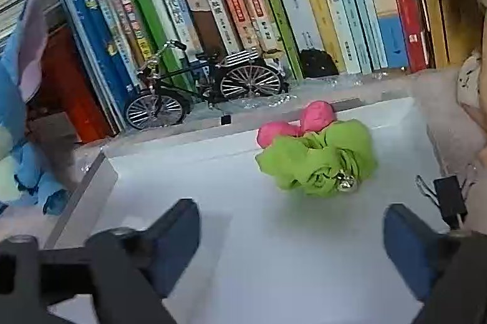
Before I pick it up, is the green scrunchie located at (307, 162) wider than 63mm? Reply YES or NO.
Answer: NO
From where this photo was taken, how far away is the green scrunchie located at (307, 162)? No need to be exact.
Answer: About 31cm.
